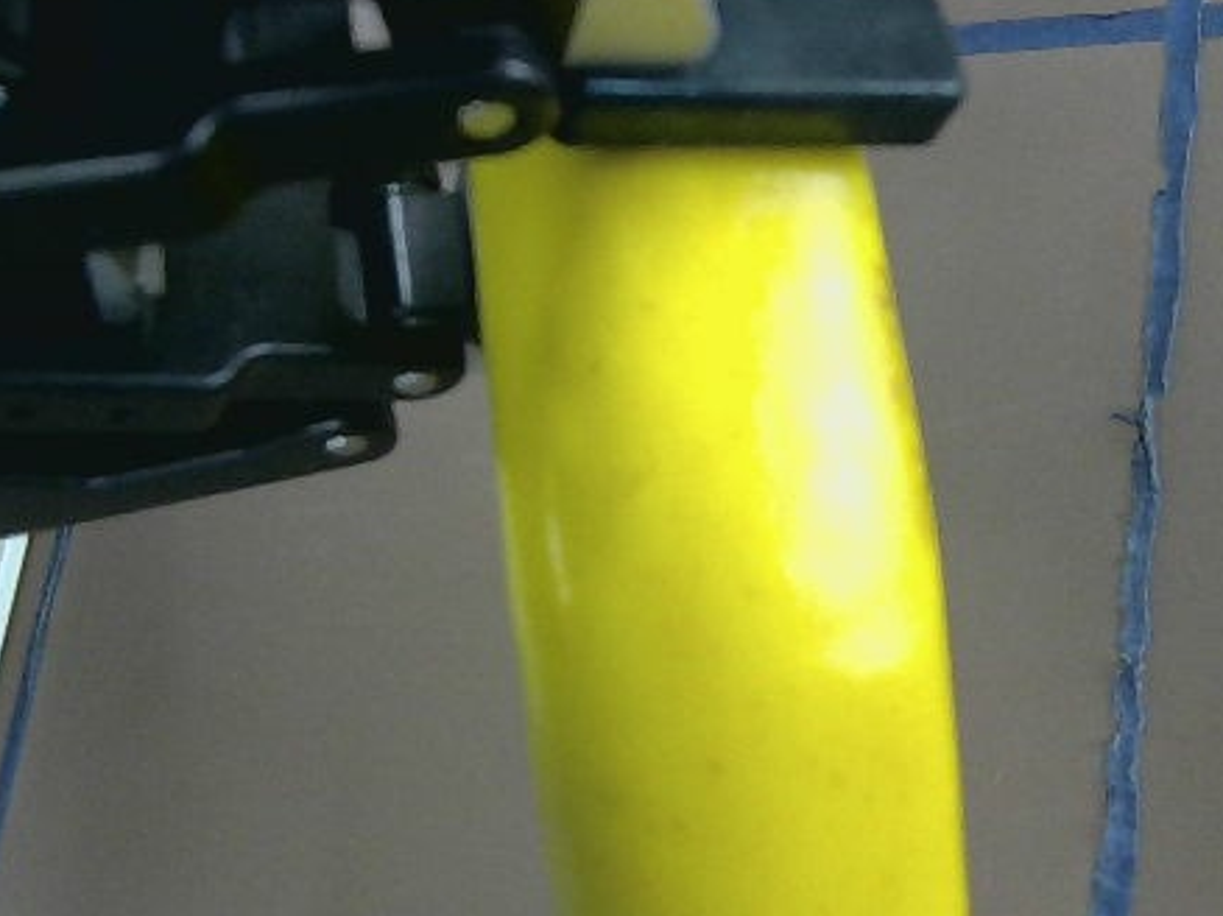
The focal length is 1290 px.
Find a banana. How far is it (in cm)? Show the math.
Pixel: (713, 470)
Edge pixels: (511, 600), (936, 557)
Size in the image = √((936 - 511)² + (600 - 557)²) = 427 px
True size ≈ 3.9 cm
Distance from the camera = focal length · true size / size in the image = 1290 · 3.9 / 427 = 11.8 cm
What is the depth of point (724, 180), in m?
0.116
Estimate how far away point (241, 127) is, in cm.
9.7
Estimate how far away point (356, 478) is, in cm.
45.2
